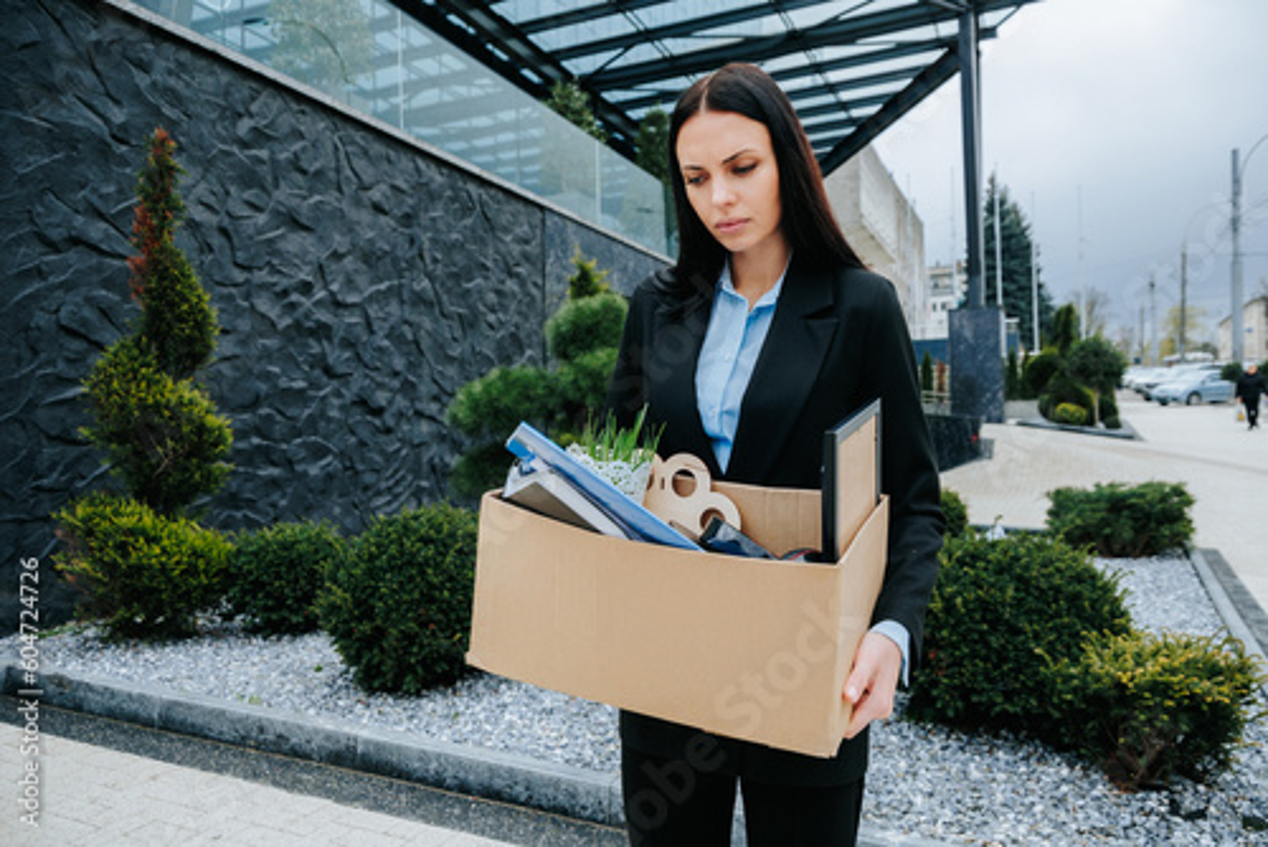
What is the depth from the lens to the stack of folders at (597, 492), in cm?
94.9
